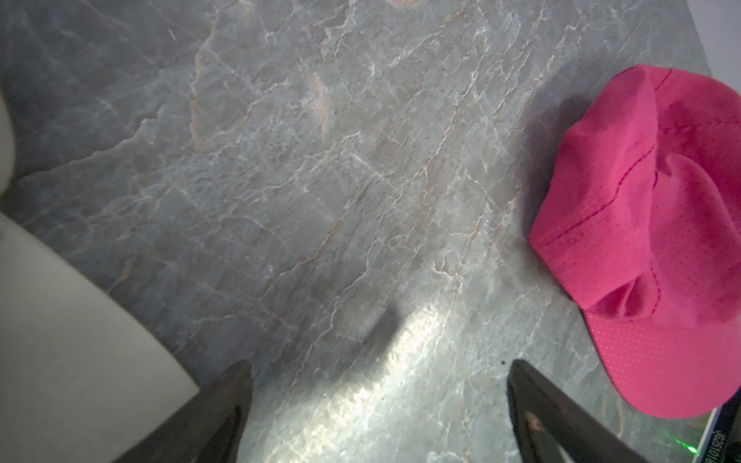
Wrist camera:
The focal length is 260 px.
To be aimed dead at the cap at column 636, row 238, I should move in my camera view up.
Horizontally, the cap at column 636, row 238 is offset from the gripper to the right.
From where the picture was taken, the cap at column 636, row 238 is about 13 centimetres away.
